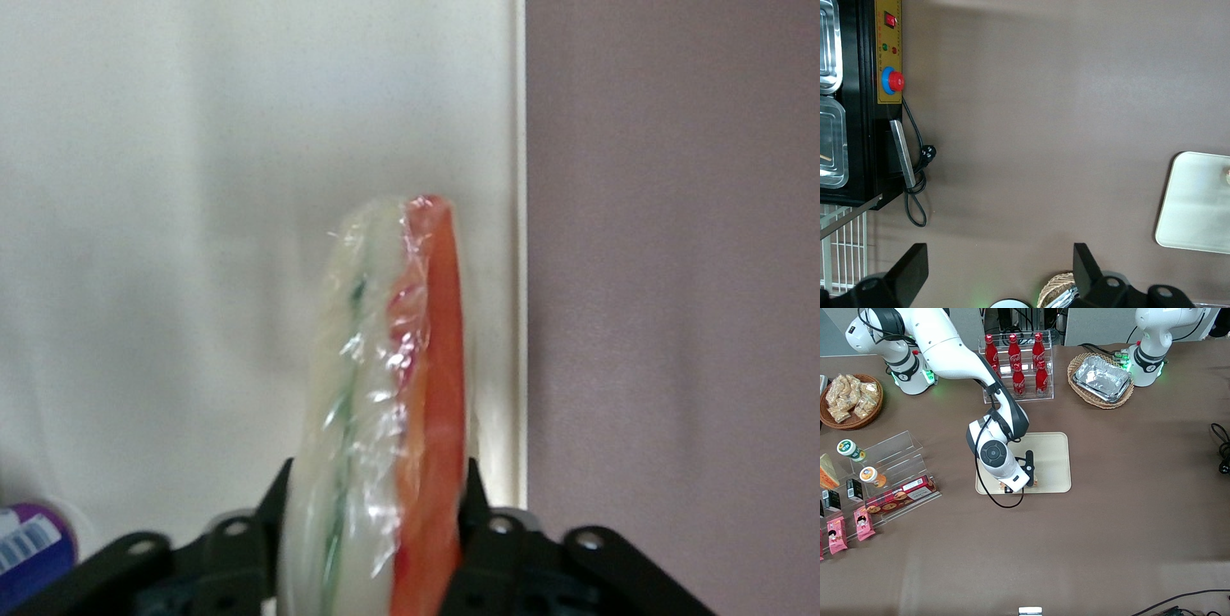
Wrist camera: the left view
Quick one: is the cream-beige tray located at <167, 255> leftward of the tool tip?
=> yes
Distance from the jaw tips to the cream-beige tray located at <167, 255> along the approach axis (cm)?
=> about 7.0 cm
In the wrist image, what vertical offset does the cream-beige tray located at <167, 255> have from the end effector's pointing axis (cm)?
=> 6.8 cm up
How long is a straight line from the fingertips to the wrapped sandwich located at <384, 398> (cm)?
=> about 4.7 cm
